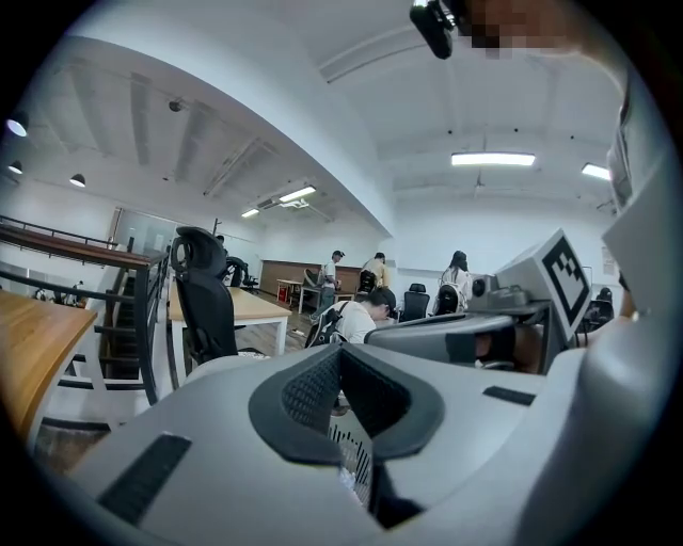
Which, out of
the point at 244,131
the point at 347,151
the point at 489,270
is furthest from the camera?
the point at 489,270

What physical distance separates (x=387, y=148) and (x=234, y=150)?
3008 mm

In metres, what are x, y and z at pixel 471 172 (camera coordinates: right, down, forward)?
(2.303, -1.685, 2.094)

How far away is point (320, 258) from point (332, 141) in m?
3.150

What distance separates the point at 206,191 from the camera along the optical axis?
395.4 cm

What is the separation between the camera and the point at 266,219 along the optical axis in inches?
222.74

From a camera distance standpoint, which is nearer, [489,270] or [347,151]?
[347,151]

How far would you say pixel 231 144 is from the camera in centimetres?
233.6

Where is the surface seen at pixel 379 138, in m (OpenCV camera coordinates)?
(0.633, -2.062, 2.095)

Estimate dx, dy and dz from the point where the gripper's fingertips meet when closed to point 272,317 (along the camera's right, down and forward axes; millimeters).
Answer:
(-460, 279, 913)

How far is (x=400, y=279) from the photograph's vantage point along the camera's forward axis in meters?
3.197

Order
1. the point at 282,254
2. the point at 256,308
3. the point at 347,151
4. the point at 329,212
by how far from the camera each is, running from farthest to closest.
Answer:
the point at 282,254 > the point at 329,212 > the point at 347,151 > the point at 256,308

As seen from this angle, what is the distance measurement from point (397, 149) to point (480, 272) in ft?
8.573

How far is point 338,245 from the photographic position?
409.2 cm

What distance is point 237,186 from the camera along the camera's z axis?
153.32 inches

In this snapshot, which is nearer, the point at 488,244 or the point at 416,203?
the point at 488,244

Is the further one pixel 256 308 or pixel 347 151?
pixel 347 151

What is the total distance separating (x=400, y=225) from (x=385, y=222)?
0.706m

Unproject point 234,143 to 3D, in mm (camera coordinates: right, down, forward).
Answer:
(-2031, -2426, 2314)

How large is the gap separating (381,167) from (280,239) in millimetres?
4080

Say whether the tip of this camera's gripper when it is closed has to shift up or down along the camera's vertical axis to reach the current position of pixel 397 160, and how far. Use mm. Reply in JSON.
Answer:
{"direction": "up", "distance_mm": 1804}

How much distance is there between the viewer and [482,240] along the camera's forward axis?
2.392 meters

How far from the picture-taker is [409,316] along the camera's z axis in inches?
112.90

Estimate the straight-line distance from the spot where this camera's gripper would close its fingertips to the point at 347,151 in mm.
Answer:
2119

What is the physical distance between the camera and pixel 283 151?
46.62 inches

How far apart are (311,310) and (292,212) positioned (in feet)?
10.436

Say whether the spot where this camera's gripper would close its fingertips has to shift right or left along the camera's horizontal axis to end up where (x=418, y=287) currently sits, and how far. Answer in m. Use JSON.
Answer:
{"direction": "right", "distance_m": 1.551}
